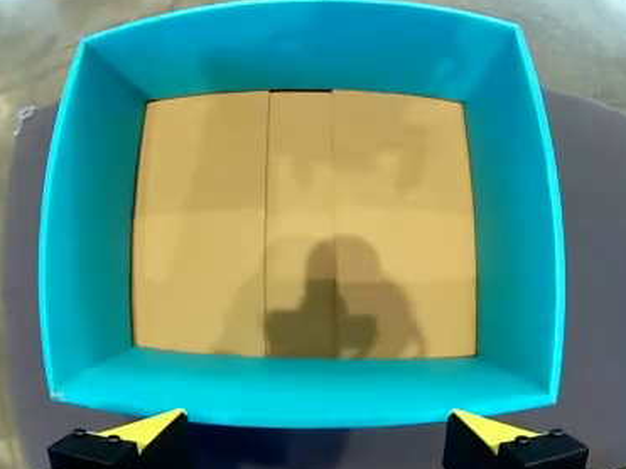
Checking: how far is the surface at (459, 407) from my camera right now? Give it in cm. 19.6 centimeters
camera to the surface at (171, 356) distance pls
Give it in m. 0.309 meters
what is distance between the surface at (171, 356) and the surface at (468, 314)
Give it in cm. 29.7 centimeters
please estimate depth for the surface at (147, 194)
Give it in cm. 35.0 centimeters
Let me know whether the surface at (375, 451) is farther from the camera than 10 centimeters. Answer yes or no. yes
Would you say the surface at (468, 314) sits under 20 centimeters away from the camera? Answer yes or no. no
